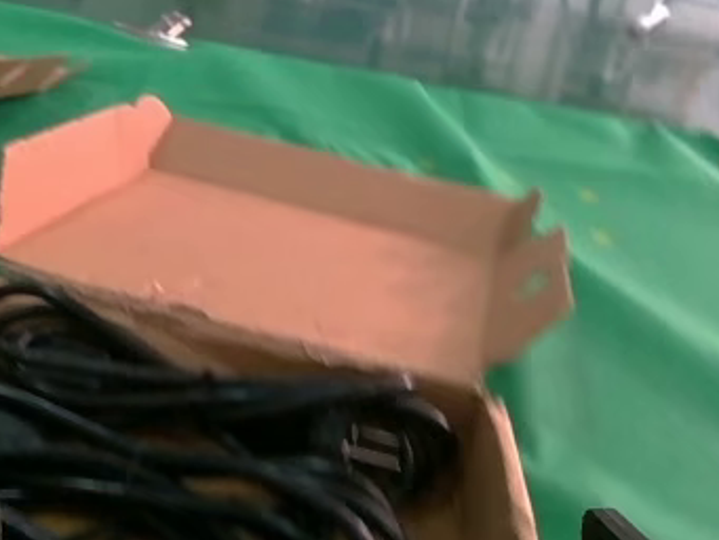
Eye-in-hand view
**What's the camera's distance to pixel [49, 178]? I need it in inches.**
16.2 in

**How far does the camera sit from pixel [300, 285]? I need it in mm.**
425 mm

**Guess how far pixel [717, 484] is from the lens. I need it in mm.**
385 mm

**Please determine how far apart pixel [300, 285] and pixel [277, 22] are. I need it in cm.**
258.5 cm

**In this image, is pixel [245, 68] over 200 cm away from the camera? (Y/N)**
N

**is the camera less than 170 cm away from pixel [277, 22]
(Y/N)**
N

